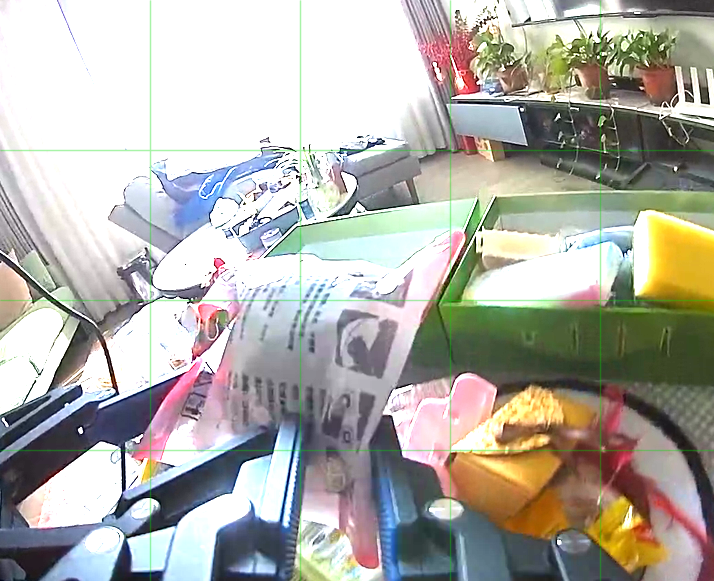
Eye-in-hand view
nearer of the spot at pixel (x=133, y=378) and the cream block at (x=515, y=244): The cream block at (x=515, y=244)
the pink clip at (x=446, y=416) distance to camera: 23.5 cm
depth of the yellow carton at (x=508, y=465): 18.7 cm
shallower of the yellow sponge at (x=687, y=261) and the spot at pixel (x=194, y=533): The spot at pixel (x=194, y=533)
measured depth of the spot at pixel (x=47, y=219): 211.6 cm
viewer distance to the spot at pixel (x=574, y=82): 153.3 cm
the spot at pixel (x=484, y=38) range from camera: 188.1 cm
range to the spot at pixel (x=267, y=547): 6.5 cm
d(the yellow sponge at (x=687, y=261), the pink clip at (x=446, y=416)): 20.3 cm
